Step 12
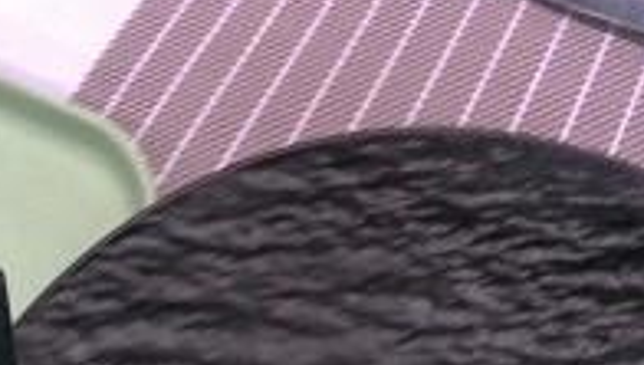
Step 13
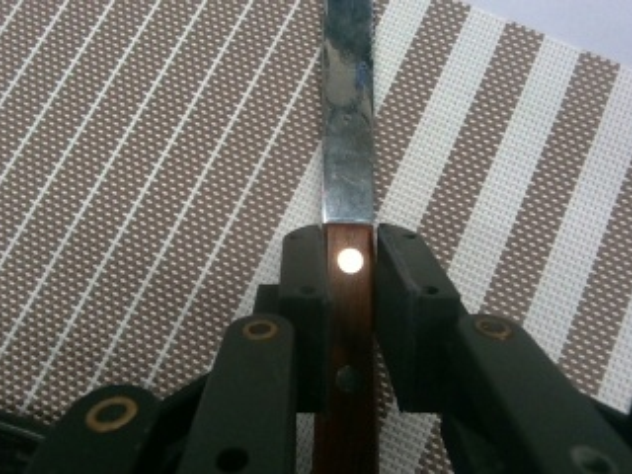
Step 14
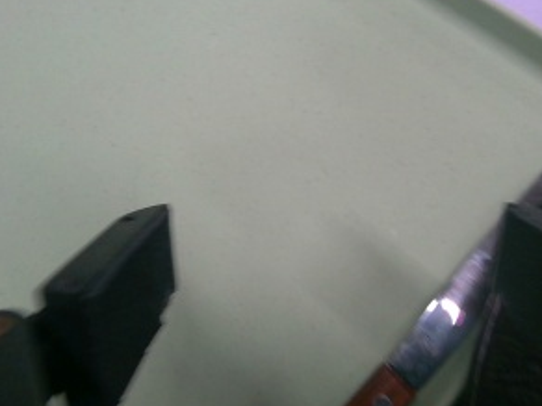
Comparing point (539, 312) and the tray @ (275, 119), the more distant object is the tray @ (275, 119).
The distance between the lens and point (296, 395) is 133 mm.
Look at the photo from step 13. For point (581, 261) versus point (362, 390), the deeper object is point (581, 261).
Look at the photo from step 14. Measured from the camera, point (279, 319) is 141 mm away.
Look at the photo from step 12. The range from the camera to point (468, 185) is 160 mm.
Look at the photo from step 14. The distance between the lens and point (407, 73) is 159 mm.
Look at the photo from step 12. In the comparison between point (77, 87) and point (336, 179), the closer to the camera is point (336, 179).
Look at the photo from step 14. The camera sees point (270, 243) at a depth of 149 mm.
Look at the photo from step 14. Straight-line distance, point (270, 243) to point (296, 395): 52 mm.
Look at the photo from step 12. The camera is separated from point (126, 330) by 149 mm.
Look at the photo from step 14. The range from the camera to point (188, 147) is 164 mm.
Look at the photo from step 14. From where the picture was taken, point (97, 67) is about 181 mm away.
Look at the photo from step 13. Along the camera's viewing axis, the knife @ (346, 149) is 95 mm out.
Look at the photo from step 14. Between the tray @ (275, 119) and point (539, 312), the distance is 114 mm.
